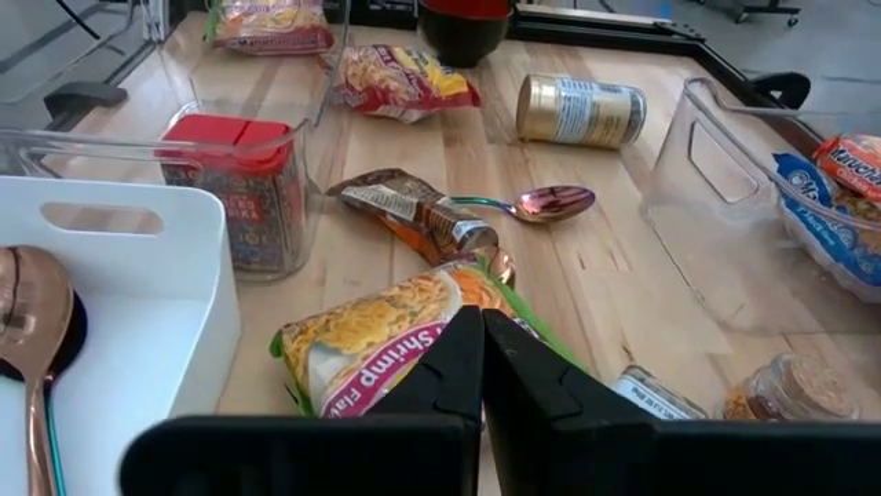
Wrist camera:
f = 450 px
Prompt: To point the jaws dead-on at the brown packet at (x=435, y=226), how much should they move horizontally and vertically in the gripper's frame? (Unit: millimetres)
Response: 14 mm to the left, 35 mm down

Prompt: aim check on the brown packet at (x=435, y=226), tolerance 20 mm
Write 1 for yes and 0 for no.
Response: 0

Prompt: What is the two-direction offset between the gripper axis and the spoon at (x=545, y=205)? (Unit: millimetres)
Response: 70 mm to the right, 34 mm down

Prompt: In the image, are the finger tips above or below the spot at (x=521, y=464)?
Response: Above

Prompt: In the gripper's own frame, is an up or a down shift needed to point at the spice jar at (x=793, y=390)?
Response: Down

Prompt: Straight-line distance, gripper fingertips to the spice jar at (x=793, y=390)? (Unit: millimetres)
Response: Roughly 192 mm

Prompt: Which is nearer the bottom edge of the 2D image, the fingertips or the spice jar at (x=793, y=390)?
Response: The spice jar at (x=793, y=390)

